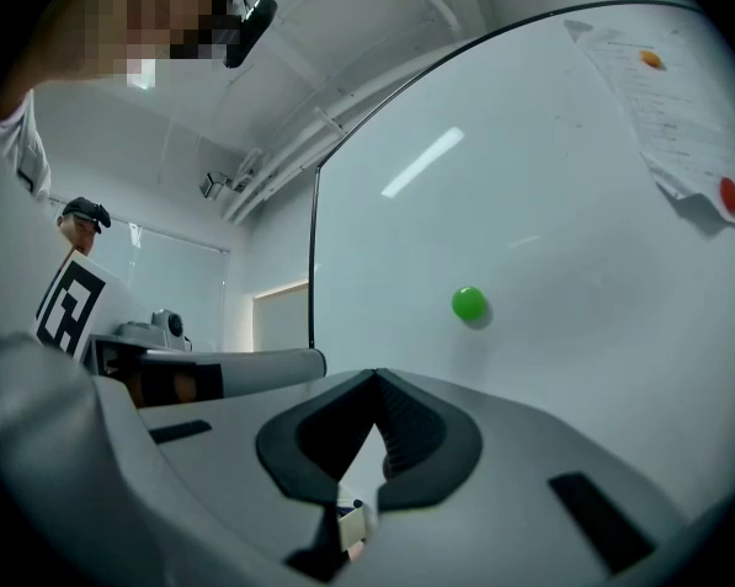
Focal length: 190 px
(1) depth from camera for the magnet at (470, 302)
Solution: 5.9 in
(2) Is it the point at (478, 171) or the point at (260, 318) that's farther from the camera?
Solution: The point at (260, 318)
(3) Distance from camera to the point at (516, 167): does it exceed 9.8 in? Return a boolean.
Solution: False
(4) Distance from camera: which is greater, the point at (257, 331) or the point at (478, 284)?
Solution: The point at (257, 331)
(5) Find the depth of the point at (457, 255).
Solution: 6.6 in
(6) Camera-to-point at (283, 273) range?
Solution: 74.5 in
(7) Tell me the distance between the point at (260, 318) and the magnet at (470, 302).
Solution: 101.9 in
